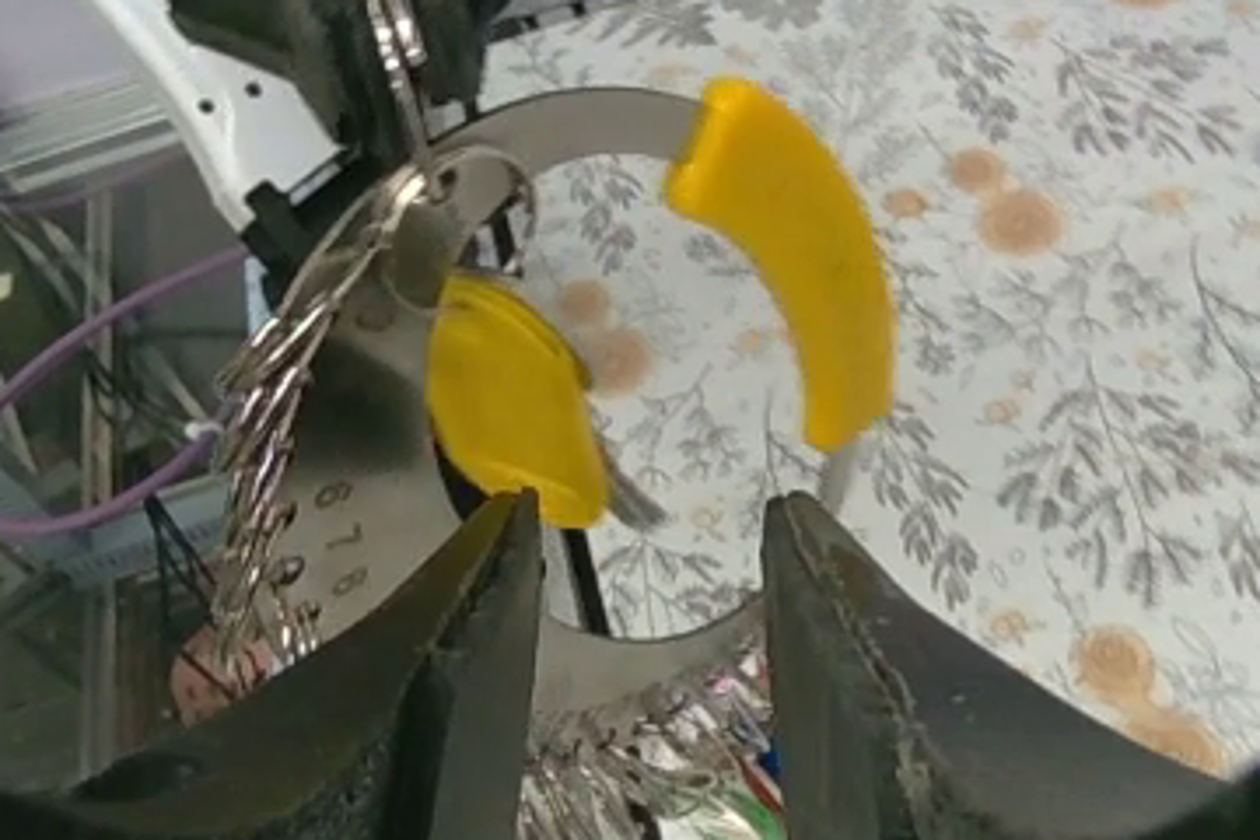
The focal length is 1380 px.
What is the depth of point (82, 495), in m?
0.66
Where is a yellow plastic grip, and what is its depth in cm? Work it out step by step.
Location: (512, 418)
Edge pixels: (430, 418), (585, 388)
Apparent span = sqrt((585 - 430)^2 + (418 - 388)^2) = 158 px
Physical span ≈ 1.6 cm
Distance from the camera = focal length * physical span / apparent span = 1380 * 1.6 / 158 = 14.0 cm
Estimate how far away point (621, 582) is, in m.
0.56
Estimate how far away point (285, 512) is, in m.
0.14
